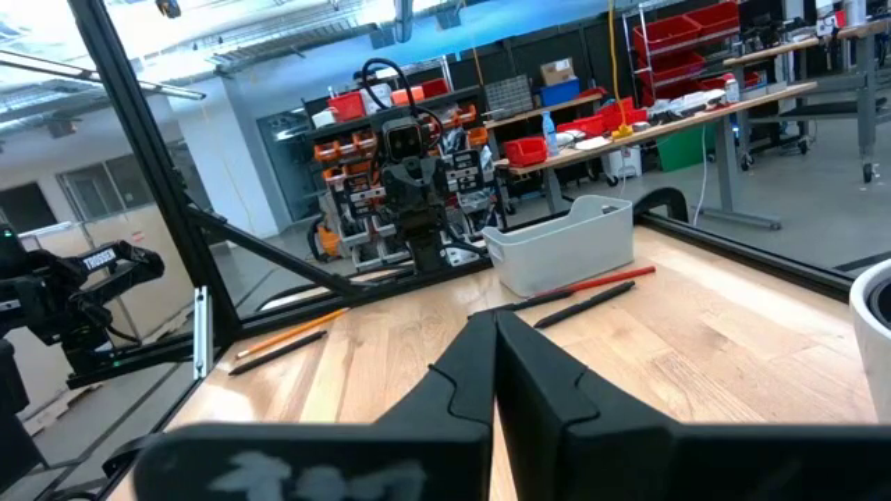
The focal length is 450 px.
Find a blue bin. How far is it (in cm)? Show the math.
Position in the image: (561, 92)
Endpoints: (541, 98), (579, 88)
Size in pixels = sqrt((579 - 541)^2 + (98 - 88)^2) = 39 px
Physical size: about 37.7 cm
Depth = focal length * physical size / size in pixels = 450 * 37.7 / 39 = 435.0 cm
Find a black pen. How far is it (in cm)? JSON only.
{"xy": [620, 290], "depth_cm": 54.9}
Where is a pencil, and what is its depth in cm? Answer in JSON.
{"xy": [320, 320], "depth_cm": 73.5}
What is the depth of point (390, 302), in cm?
74.4
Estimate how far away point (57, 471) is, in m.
2.219
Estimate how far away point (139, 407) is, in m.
2.705
